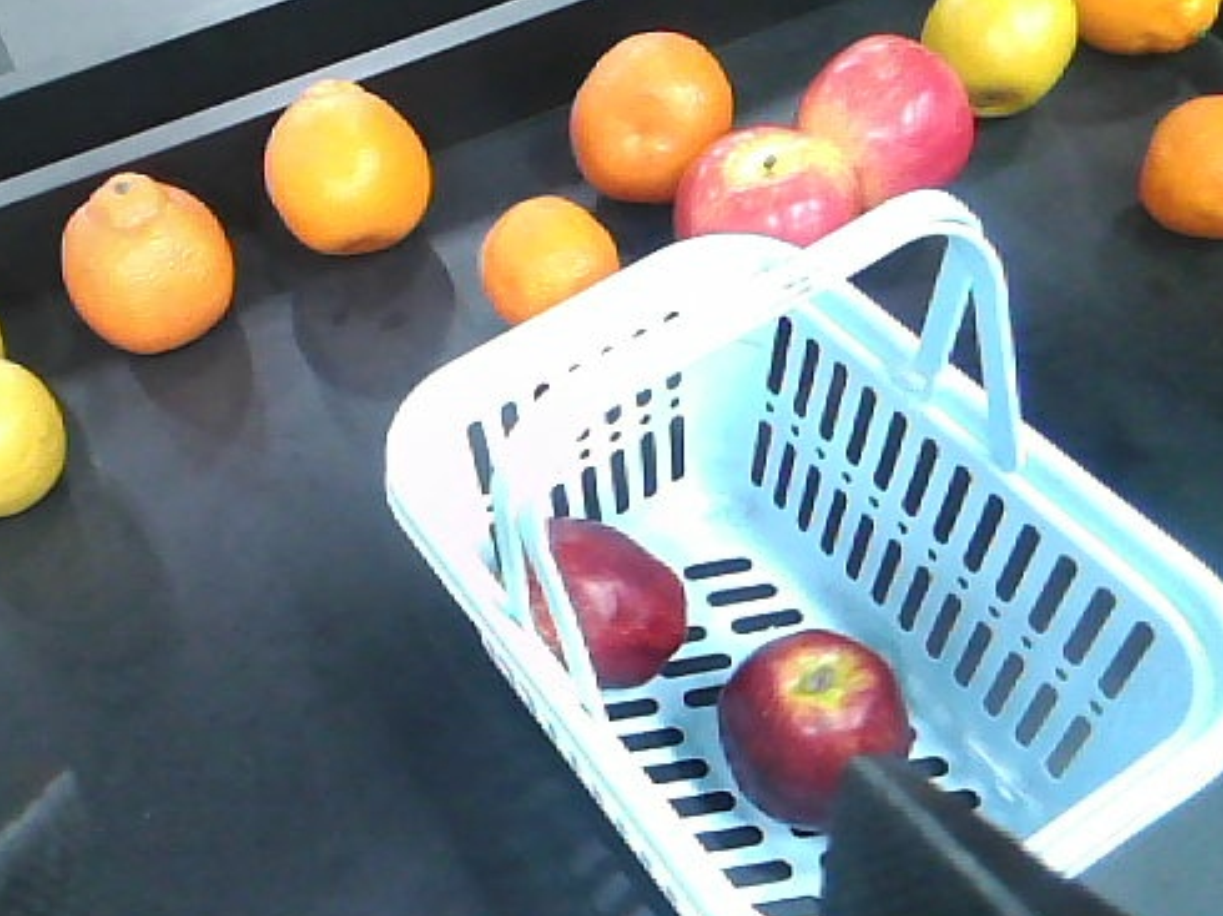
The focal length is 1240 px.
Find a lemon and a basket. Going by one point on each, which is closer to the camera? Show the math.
Lemon: at (1007, 43), depth ≈ 69.0 cm
Basket: at (720, 403), depth ≈ 55.8 cm
Comparison: 55.8 < 69.0
Closer to the camera: basket
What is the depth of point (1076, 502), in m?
0.42
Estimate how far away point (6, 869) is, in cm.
10.0
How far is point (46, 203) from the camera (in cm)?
72.4
